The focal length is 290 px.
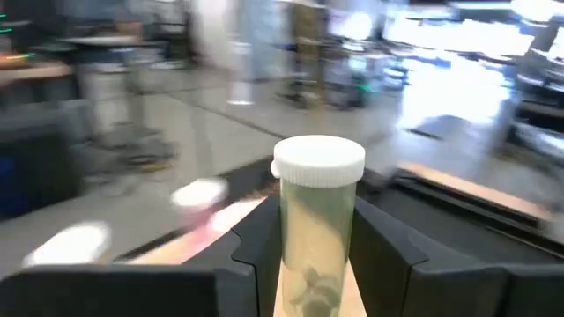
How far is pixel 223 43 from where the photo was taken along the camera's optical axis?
4747mm

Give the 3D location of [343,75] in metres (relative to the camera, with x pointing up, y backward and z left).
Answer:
(1.393, -4.606, -0.950)

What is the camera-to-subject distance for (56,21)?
2112mm

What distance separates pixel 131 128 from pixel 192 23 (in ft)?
8.750

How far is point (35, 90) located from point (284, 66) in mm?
3589

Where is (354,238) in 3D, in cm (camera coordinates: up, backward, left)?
(-2.4, -8.9, -2.2)

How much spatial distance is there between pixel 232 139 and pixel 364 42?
2884mm

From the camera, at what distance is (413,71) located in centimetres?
472.9

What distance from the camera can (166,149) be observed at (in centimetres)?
273.0

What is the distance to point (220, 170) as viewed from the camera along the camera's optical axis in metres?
2.456

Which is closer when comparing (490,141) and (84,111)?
(84,111)

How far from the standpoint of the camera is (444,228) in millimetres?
521

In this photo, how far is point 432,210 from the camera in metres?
0.572

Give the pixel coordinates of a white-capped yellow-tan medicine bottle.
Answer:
(316,224)

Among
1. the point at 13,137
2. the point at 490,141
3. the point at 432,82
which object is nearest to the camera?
the point at 13,137

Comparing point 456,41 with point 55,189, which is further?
point 456,41

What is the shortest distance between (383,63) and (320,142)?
17.370ft

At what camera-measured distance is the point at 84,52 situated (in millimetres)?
2280
